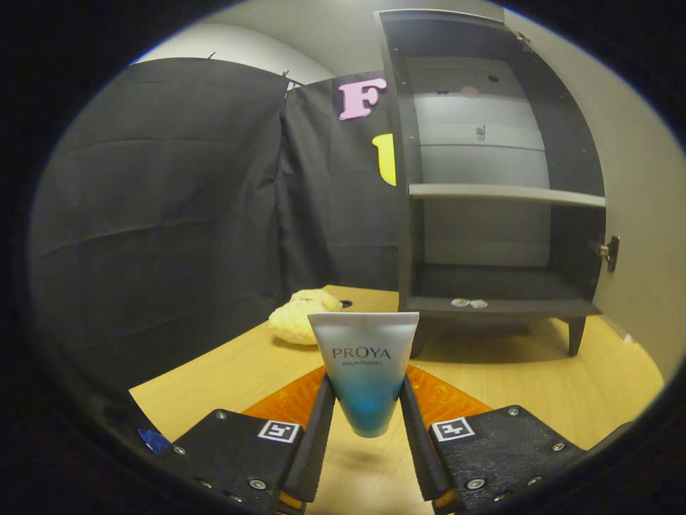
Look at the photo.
Query: distance from camera to the dark grey wooden cabinet at (500,164)?
Result: 438 mm
Query: Give the depth of the light wooden table at (514,380) relative to the camera.
Result: 251 mm
Query: Length of the straight line joining the pale shelf at (508,193) and the pale yellow plush toy at (296,321)?
Result: 451 mm
Query: Judging by depth only, is the orange ribbed mat at (431,398) nearer to the viewer than the pale shelf at (508,193)?
Result: yes
Query: What's the range from the camera to the pale yellow plush toy at (296,321)?
Result: 448 mm
Query: How far is the light wooden table at (514,380) away from pixel (366,109)?
Result: 1183 mm
